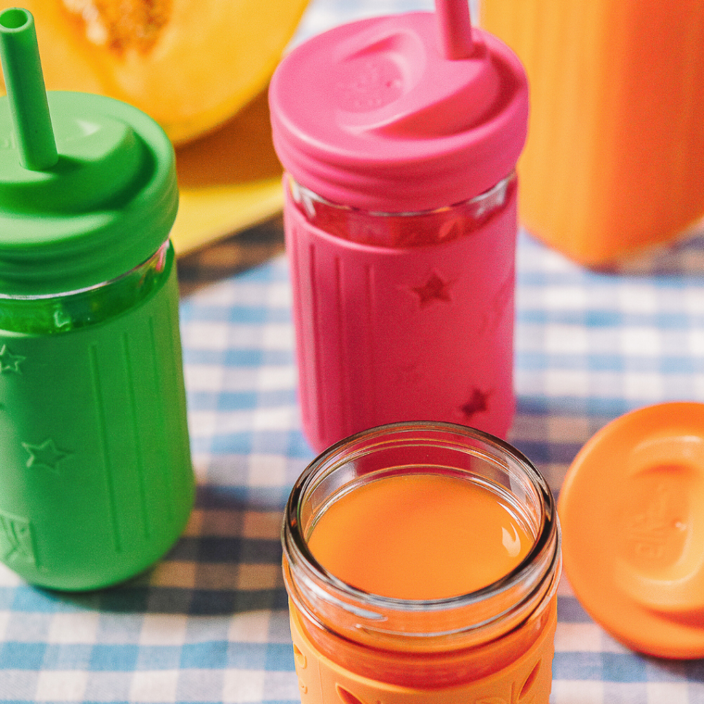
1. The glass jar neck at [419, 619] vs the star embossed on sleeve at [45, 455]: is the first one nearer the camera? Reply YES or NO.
YES
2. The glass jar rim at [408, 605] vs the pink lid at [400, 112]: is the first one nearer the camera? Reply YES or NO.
YES
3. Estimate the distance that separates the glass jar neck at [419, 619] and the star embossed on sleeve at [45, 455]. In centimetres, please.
14 cm
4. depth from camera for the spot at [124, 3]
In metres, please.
0.68 m
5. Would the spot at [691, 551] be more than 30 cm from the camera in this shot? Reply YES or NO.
YES
